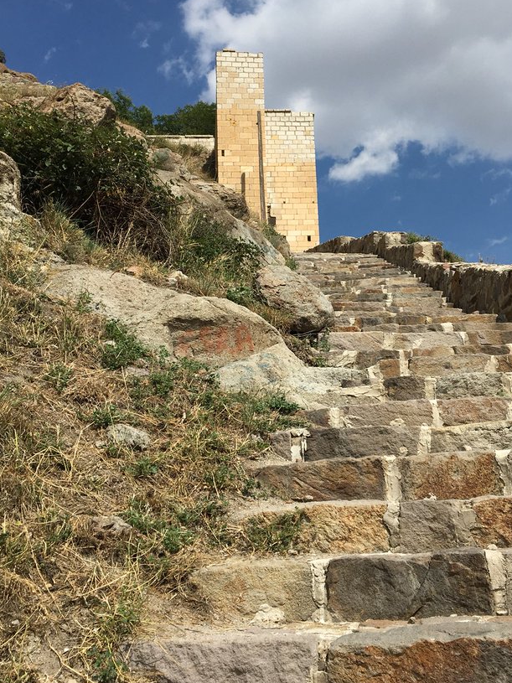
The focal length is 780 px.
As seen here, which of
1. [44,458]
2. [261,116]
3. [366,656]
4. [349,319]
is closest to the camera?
[366,656]

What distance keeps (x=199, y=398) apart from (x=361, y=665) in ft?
6.90

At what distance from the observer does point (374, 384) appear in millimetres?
5332

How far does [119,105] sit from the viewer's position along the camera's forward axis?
1051 inches

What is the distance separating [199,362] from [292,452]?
991 millimetres

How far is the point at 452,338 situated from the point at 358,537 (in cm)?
318

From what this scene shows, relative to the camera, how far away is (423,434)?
4353 mm

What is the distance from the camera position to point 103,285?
549 centimetres

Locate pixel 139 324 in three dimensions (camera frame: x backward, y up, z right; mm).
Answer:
(-5254, 114, -772)

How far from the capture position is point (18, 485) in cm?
343

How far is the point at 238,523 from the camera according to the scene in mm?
3770

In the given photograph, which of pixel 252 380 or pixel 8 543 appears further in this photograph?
pixel 252 380

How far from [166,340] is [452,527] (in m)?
2.39

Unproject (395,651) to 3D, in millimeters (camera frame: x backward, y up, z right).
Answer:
(-2774, -1086, 492)

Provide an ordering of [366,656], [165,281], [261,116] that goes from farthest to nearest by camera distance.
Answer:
[261,116] → [165,281] → [366,656]

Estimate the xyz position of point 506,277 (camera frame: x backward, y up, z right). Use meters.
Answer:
(-7.57, 0.63, 2.47)

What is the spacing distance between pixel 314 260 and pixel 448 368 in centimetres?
747

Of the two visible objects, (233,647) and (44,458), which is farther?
(44,458)

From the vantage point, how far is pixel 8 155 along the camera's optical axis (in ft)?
20.9

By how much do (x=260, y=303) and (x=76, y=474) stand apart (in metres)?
2.91

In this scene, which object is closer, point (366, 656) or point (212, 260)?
point (366, 656)

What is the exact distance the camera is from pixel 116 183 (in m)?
6.83

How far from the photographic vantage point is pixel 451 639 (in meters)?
2.74
